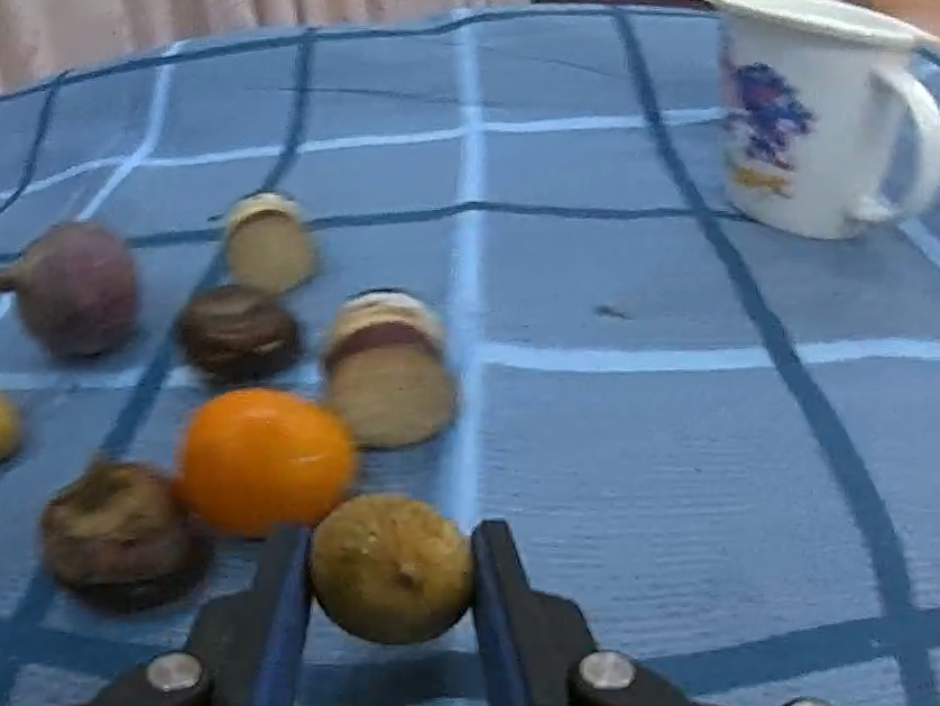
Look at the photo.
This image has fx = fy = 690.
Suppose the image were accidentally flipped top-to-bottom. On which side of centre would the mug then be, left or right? right
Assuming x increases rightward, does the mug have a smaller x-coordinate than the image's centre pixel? no
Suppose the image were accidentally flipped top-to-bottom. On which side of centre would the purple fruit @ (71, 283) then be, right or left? left
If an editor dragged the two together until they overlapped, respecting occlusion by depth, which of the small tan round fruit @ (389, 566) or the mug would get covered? the mug
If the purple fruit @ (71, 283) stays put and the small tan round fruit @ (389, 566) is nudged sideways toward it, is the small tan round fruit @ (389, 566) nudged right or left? left
